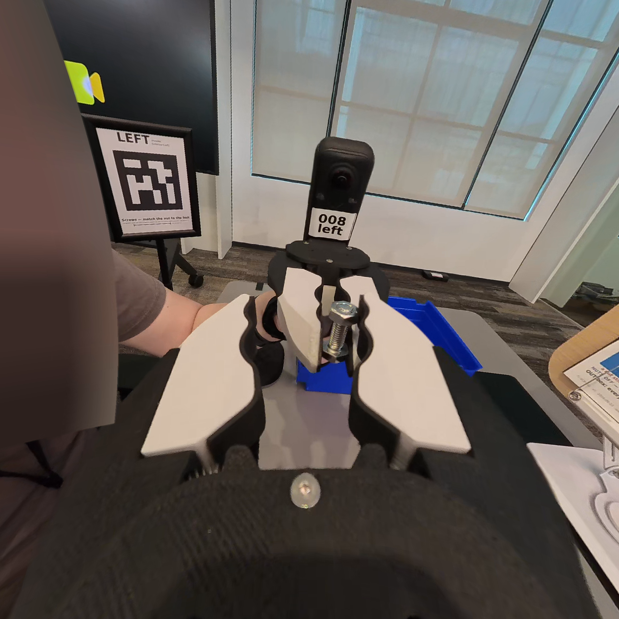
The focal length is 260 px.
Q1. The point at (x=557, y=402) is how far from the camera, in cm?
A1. 51.8 centimeters

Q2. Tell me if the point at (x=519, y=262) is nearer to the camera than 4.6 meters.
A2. yes

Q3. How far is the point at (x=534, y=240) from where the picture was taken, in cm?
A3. 289.7 centimeters

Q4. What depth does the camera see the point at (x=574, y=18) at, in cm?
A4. 204.7 centimeters

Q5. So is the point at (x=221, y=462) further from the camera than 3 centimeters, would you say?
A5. yes

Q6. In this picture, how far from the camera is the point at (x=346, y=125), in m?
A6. 2.434 meters

